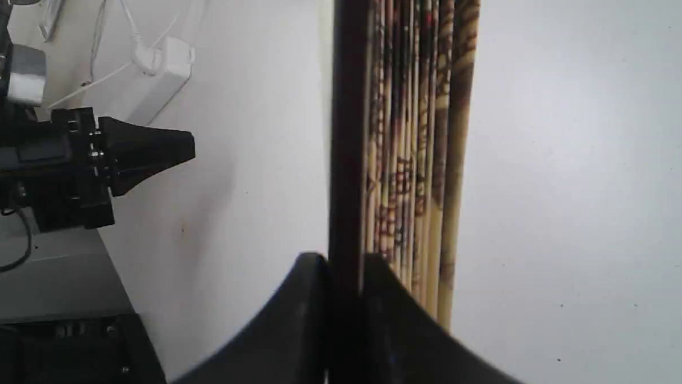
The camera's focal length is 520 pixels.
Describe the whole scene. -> A wrist-camera view looks over a pale, flat surface, with a dark vertical bar and a row of thin tan strips with dark and reddish markings in the middle. Black gripper fingers show blurrily at the bottom, and another black mechanical gripper is at the left. A white power strip with a plug and cables lies near the upper left.
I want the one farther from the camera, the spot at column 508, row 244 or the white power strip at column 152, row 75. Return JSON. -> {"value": "white power strip at column 152, row 75"}
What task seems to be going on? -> Possibly handling the patterned tan strips
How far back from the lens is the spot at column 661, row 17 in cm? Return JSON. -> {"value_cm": 24}
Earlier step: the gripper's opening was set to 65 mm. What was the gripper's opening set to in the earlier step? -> The gripper's opening was set to 65 mm.
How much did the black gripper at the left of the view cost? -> Can't tell from the photo.
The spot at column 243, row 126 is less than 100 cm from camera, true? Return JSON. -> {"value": true}
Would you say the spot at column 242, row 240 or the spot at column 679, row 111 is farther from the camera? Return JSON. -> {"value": "spot at column 242, row 240"}
